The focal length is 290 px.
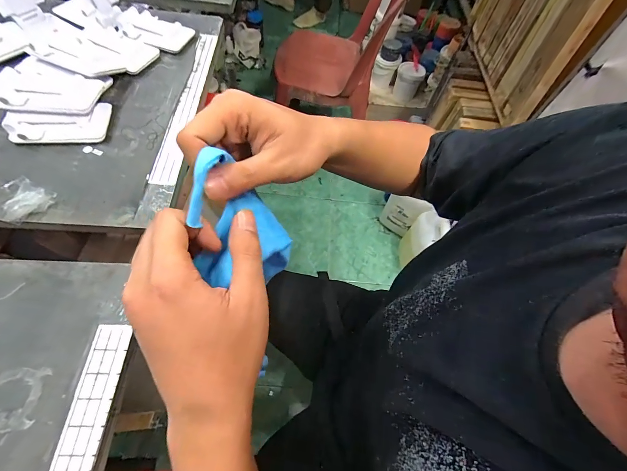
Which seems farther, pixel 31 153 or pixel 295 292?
pixel 295 292

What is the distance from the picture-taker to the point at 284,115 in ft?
0.707

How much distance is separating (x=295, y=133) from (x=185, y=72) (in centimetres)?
35.7

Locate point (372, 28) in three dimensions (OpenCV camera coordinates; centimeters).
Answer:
(27.6, -97.0, 137.2)

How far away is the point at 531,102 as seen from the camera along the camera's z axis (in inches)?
28.23

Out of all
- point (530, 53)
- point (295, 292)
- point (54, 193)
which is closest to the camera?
point (54, 193)

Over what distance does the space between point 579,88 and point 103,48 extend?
2.997 feet

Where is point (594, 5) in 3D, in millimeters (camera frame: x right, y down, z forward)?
(533, -436, 553)

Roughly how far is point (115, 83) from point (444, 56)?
129.3 cm

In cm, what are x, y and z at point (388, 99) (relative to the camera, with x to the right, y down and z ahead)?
(34.9, -63.7, 136.7)

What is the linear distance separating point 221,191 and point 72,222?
25.4 cm

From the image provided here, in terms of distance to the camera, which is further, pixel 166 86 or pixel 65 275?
pixel 166 86

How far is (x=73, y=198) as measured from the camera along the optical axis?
34.2 cm

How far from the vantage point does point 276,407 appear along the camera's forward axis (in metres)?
0.970

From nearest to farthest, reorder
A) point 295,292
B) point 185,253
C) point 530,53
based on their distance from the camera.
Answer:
point 185,253 → point 295,292 → point 530,53

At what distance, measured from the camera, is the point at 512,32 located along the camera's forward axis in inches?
31.81

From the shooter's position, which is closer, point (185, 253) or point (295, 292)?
point (185, 253)

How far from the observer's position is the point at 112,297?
297 mm

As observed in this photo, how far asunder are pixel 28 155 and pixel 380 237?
117.6 centimetres

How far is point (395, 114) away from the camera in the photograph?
1417mm

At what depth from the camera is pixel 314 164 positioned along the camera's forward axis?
23.5 centimetres

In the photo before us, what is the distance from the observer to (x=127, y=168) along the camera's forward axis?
369 millimetres

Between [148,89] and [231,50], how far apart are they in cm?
154.5
